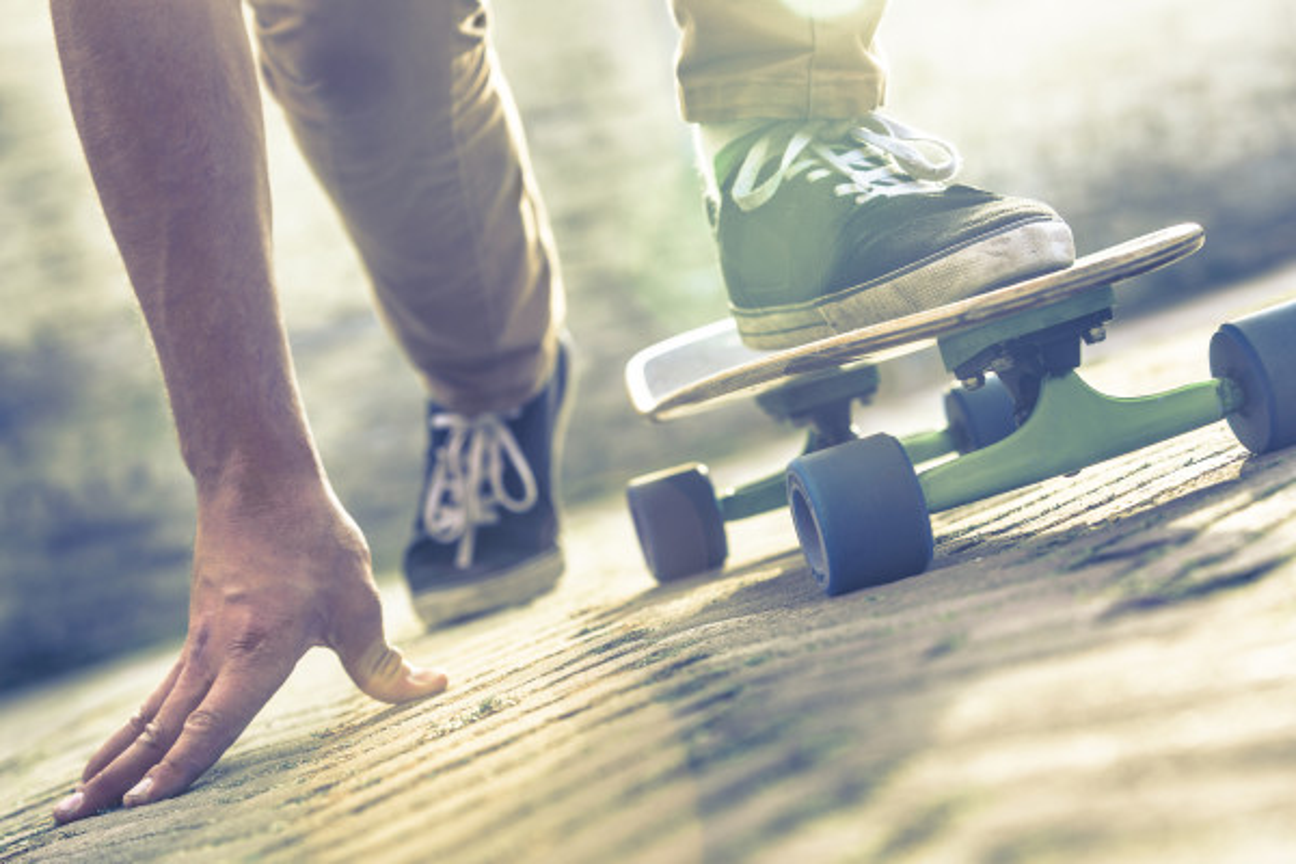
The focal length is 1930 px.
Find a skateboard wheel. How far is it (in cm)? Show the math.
Pixel: (860, 515)
Endpoints: (837, 448), (882, 584)
Span in the image = √((882 - 837)² + (584 - 448)²) = 143 px
True span ≈ 6.9 cm
Depth = focal length × true span / span in the image = 1930 × 6.9 / 143 = 93.1 cm
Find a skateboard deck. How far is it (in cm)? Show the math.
Pixel: (757, 372)
Endpoints: (631, 394), (1202, 243)
Span in the image = √((1202 - 631)² + (394 - 243)²) = 591 px
True span ≈ 30.3 cm
Depth = focal length × true span / span in the image = 1930 × 30.3 / 591 = 98.9 cm
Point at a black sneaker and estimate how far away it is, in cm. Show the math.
Pixel: (865, 232)
Endpoints: (713, 223), (1068, 232)
Span in the image = √((1068 - 713)² + (232 - 223)²) = 355 px
True span ≈ 18.5 cm
Depth = focal length × true span / span in the image = 1930 × 18.5 / 355 = 100.6 cm
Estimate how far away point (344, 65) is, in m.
1.138
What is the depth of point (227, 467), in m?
0.948
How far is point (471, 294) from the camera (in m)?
1.311
